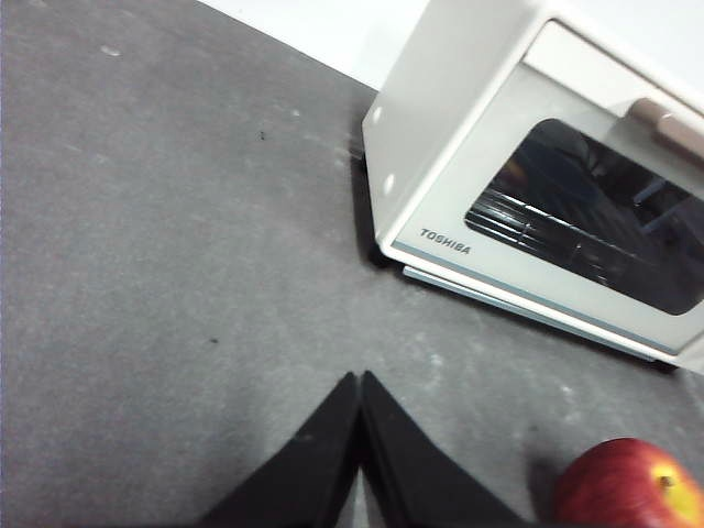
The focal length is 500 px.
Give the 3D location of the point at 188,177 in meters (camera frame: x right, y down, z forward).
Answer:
(-0.125, -0.063, 0.364)

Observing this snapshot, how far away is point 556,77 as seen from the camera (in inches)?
11.06

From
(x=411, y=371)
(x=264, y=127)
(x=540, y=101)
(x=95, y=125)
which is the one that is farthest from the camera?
(x=264, y=127)

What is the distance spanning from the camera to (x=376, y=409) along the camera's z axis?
0.098 meters

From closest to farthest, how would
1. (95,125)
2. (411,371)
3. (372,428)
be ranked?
1. (372,428)
2. (411,371)
3. (95,125)

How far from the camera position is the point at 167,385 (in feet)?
0.783

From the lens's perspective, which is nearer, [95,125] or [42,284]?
[42,284]

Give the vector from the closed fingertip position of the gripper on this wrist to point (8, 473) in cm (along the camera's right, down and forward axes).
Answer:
(-13.1, 4.7, 6.0)

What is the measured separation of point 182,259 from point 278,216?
0.321ft

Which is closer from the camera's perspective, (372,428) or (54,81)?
(372,428)

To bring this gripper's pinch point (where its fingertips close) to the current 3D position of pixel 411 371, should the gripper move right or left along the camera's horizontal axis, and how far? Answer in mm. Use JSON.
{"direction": "right", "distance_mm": 33}

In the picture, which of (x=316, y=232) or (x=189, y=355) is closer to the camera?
(x=189, y=355)

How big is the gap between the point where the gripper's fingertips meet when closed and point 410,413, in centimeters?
18.9

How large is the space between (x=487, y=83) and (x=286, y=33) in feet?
1.575

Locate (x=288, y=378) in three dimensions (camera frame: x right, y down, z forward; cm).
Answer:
(-3.9, 6.3, 27.5)

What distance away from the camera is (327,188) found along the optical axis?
0.451 meters

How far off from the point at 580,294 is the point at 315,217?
0.222 m

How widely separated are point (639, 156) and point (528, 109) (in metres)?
0.086

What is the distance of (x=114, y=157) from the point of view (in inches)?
13.40

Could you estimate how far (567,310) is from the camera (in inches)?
16.23

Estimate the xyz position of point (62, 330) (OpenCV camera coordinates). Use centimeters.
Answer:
(-13.8, 3.1, 23.4)

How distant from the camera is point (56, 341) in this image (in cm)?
22.9

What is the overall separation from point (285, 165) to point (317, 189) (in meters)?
0.037

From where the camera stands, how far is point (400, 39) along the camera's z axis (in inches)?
27.08

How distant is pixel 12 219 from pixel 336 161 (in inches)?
11.59

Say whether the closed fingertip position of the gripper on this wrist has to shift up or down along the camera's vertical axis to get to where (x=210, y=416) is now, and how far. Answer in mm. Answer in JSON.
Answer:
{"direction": "down", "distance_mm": 42}

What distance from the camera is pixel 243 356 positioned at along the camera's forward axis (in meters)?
0.271
